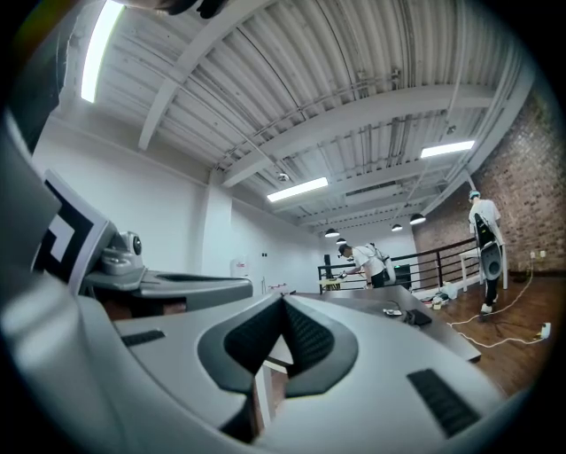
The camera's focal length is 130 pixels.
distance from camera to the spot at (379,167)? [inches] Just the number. 102.9
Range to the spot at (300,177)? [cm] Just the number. 301.6
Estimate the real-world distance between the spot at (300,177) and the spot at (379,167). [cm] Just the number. 195.7
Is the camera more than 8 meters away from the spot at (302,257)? No.
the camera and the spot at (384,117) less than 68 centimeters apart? No.
